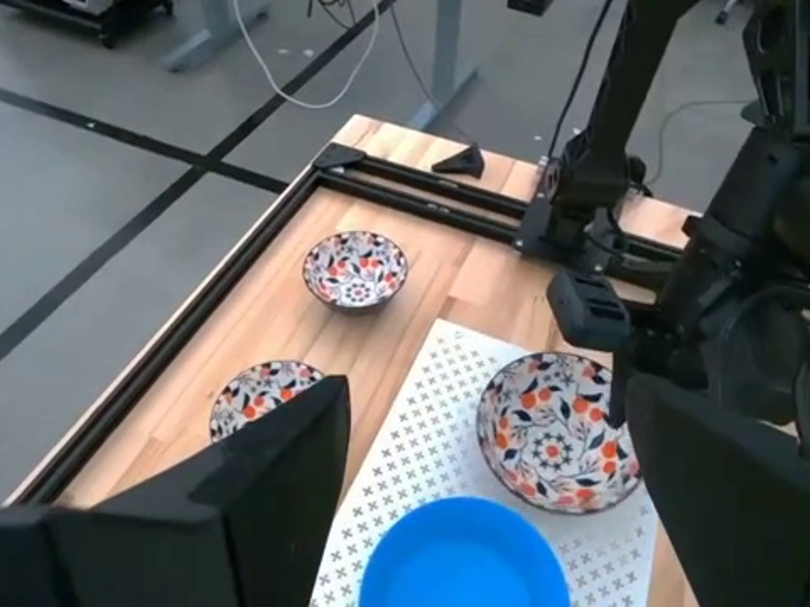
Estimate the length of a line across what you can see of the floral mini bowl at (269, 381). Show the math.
Actual span ≈ 10.3 cm
Edges: (210, 418), (305, 363)
Span in pixels = sqrt((305 - 210)^2 + (418 - 363)^2) = 110 px
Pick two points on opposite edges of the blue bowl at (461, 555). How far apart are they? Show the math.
Actual span ≈ 10.6 cm
Edges: (375, 552), (550, 552)
Span in pixels = 550 - 375 = 175 px
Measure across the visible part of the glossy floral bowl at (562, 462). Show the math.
Actual span ≈ 12.2 cm
Edges: (529, 357), (576, 513)
Span in pixels = sqrt((576 - 529)^2 + (513 - 357)^2) = 163 px
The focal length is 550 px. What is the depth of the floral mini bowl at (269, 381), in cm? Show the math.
Distance from the camera = focal length * actual span / span in pixels = 550 * 10.3 / 110 = 51.5 cm
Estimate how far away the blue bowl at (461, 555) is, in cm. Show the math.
Distance from the camera = focal length * actual span / span in pixels = 550 * 10.6 / 175 = 33.3 cm
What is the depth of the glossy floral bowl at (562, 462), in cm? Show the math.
Distance from the camera = focal length * actual span / span in pixels = 550 * 12.2 / 163 = 41.2 cm
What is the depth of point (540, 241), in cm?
72.4
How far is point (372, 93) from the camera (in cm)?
263.3
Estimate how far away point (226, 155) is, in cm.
226.4
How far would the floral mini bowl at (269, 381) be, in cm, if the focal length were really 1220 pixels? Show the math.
Distance from the camera = focal length * actual span / span in pixels = 1220 * 10.3 / 110 = 114.2 cm
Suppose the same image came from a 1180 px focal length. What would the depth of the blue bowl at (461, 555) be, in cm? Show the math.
Distance from the camera = focal length * actual span / span in pixels = 1180 * 10.6 / 175 = 71.5 cm
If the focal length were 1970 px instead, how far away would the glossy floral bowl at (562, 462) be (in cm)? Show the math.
Distance from the camera = focal length * actual span / span in pixels = 1970 * 12.2 / 163 = 147.4 cm
